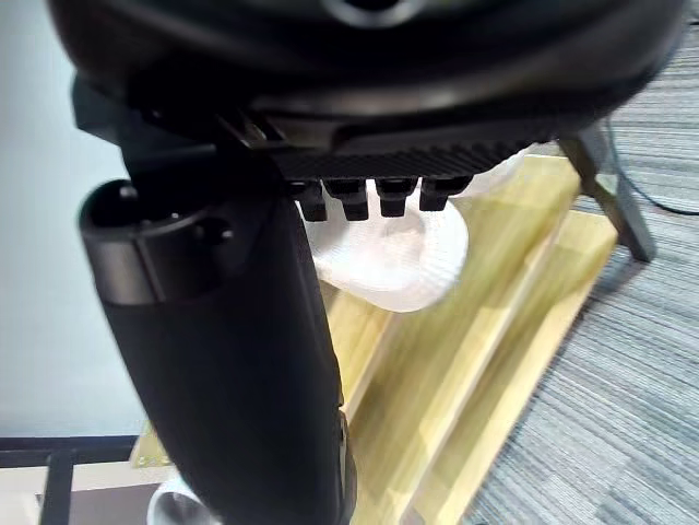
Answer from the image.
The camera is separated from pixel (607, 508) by 17.9 inches.
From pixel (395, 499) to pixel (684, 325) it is 17.9 inches.
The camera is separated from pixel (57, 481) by 13.0 inches.
